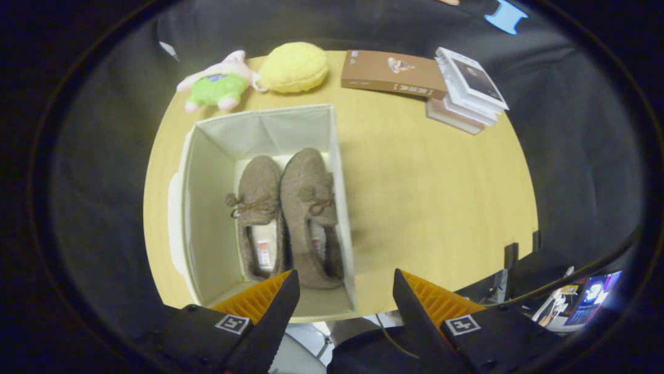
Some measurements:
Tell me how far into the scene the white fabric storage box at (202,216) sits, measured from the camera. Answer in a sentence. The white fabric storage box at (202,216) sits about 23.9 cm away.
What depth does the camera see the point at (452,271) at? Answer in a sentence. It's about 34.2 cm away.
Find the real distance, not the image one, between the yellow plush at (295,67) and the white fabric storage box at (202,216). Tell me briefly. Somewhere around 36.0 cm.
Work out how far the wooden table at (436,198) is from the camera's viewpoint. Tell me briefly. Roughly 38.6 cm.
